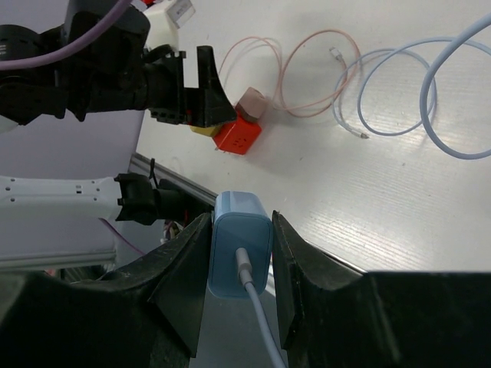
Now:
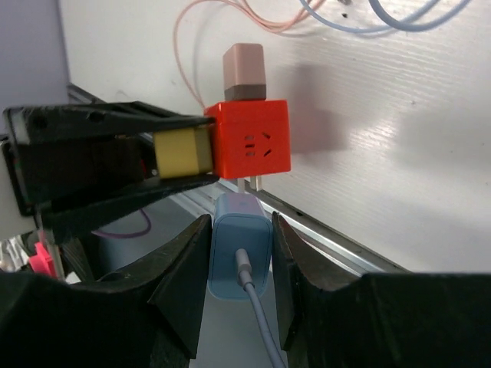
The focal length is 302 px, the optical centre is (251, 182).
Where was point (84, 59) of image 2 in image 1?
[155, 135]
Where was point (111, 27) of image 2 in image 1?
hidden
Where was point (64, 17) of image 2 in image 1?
hidden
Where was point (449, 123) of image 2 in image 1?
[426, 176]
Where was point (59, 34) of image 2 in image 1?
[139, 117]
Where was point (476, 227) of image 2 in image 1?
[451, 248]
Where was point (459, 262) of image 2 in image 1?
hidden
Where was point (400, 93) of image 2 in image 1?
[394, 158]
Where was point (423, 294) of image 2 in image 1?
on the gripper
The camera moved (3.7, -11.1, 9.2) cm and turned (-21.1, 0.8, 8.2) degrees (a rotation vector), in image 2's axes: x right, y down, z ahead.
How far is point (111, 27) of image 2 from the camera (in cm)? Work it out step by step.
Same point in image 1: hidden, so can't triangulate
Depth ≈ 48.9 cm
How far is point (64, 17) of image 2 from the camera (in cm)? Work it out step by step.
Same point in image 1: hidden, so can't triangulate
Depth ≈ 59.8 cm
